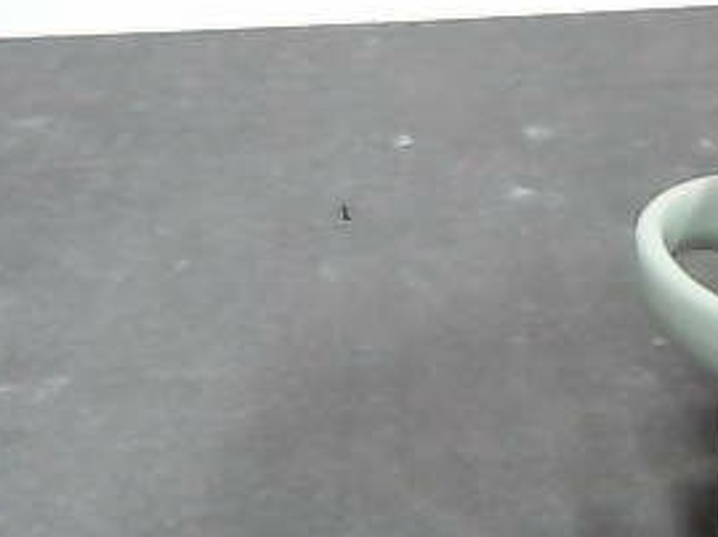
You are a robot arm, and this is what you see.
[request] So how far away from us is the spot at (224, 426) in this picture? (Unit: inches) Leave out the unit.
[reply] 14.9
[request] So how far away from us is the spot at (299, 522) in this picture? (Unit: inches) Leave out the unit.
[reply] 13.1
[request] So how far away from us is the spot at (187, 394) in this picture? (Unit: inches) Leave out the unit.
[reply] 15.6
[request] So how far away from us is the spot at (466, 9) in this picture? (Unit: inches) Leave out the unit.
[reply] 30.9
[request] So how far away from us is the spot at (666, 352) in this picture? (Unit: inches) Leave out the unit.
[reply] 15.7
